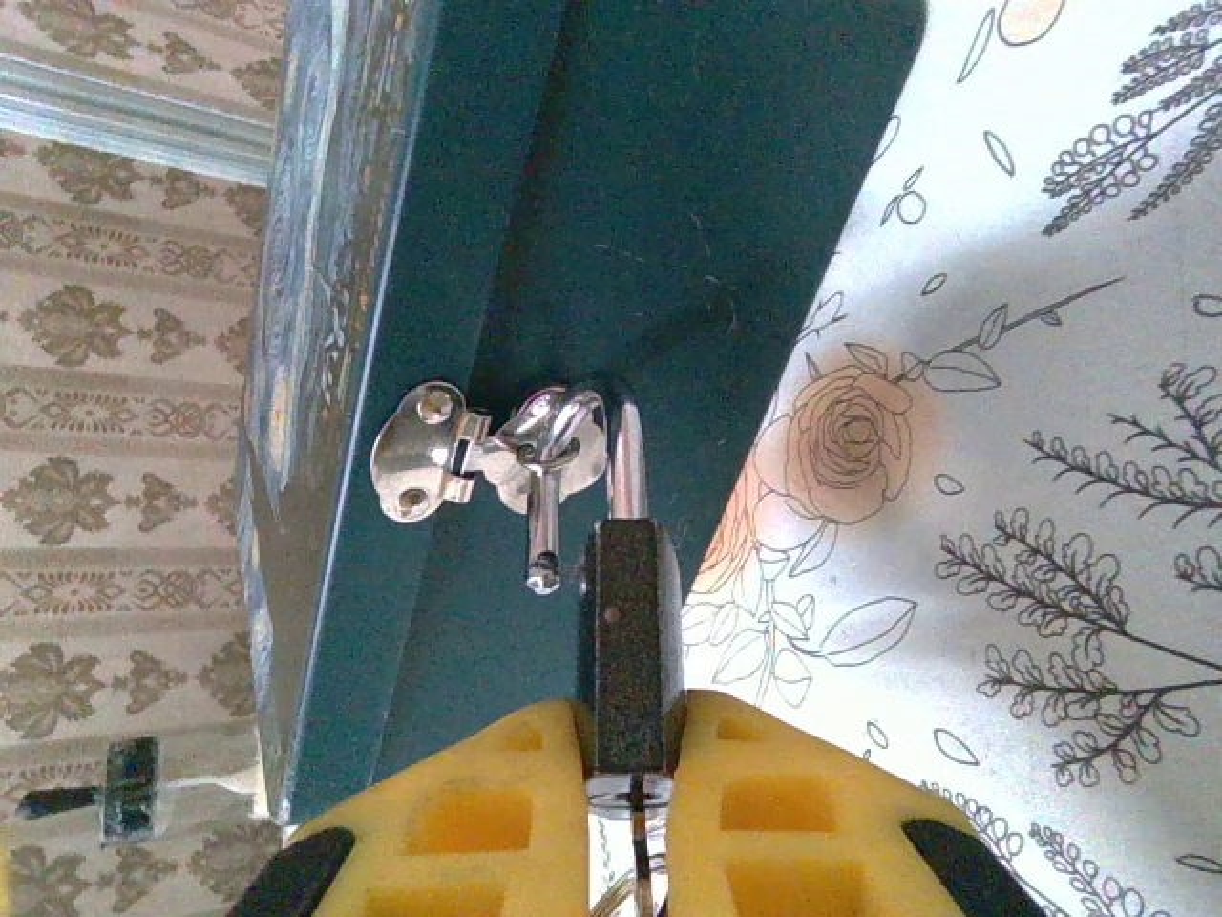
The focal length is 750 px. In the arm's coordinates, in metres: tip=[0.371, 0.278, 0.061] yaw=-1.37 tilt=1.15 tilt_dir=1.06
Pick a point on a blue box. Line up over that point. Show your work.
Blue box: pixel (736, 184)
Where the gripper would land: (873, 711)
Gap right in the image ≈ 0.008 m (measured parallel to the ground, though from here the point appears left of the landing spot)
Gap up in the image ≈ 0.078 m
Image right, in the arm's axes = (cos(yaw), sin(yaw)) = (cos(-1.37), sin(-1.37)) = (0.199, -0.980)
Image up, in the arm's axes = (-sin(yaw), cos(yaw)) = (0.980, 0.199)
Move = gap right × image right + gap up × image up = 0.008 × (0.199, -0.980) + 0.078 × (0.980, 0.199) = (0.078, 0.008) m
Goal = tip + move = (0.371, 0.278) + (0.078, 0.008) = (0.449, 0.286) m
Length of the move = √(0.078² + 0.008²) = 0.078 m
Lined up before moving (within 0.02 m)? 0.078 ≥ 0.02, so no
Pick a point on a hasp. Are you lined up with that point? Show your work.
Hasp: pixel (449, 455)
Where the gripper would land: (873, 711)
Gap right in the image ≈ -0.017 m
Gap up in the image ≈ 0.038 m
Image right, in the arm's axes = (cos(yaw), sin(yaw)) = (cos(-1.37), sin(-1.37)) = (0.199, -0.980)
Image up, in the arm's axes = (-sin(yaw), cos(yaw)) = (0.980, 0.199)
Move = gap right × image right + gap up × image up = -0.017 × (0.199, -0.980) + 0.038 × (0.980, 0.199) = (0.034, 0.024) m
Goal = tip + move = (0.371, 0.278) + (0.034, 0.024) = (0.405, 0.302) m
Length of the move = √(0.034² + 0.024²) = 0.042 m
Lined up (within 0.02 m)? 0.042 ≥ 0.02, so no
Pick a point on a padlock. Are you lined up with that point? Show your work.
Padlock: pixel (632, 640)
Where the gripper would land: (873, 711)
Gap right in the image ≈ 0.006 m (measured parallel to the ground, though from here the point appears left of the landing spot)
Gap up in the image ≈ 0.012 m
Image right, in the arm's axes = (cos(yaw), sin(yaw)) = (cos(-1.37), sin(-1.37)) = (0.199, -0.980)
Image up, in the arm's axes = (-sin(yaw), cos(yaw)) = (0.980, 0.199)
Move = gap right × image right + gap up × image up = 0.006 × (0.199, -0.980) + 0.012 × (0.980, 0.199) = (0.013, -0.003) m
Goal = tip + move = (0.371, 0.278) + (0.013, -0.003) = (0.384, 0.275) m
Length of the move = √(0.013² + (-0.003)²) = 0.013 m
Lined up (within 0.02 m)? 0.013 < 0.02, so yes
